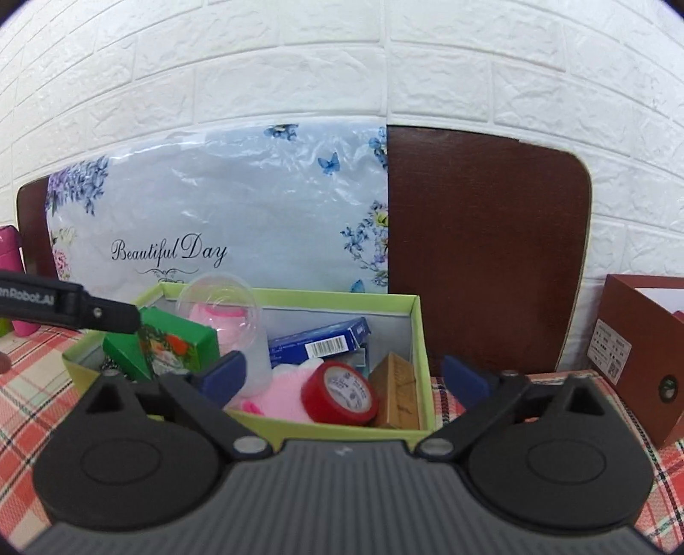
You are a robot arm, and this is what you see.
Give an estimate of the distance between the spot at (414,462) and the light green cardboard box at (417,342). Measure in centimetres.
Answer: 16.7 cm.
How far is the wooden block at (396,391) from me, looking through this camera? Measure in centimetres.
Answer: 19.5 cm.
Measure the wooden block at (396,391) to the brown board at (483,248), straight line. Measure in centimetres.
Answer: 15.6 cm.
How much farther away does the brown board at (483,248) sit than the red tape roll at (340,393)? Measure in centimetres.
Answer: 8.7 cm.
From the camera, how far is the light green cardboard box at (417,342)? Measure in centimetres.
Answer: 21.4 cm.
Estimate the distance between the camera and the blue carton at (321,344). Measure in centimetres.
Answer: 24.7 cm.
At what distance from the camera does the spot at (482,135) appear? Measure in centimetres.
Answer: 24.1 cm.
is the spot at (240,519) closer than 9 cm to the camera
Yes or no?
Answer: Yes.
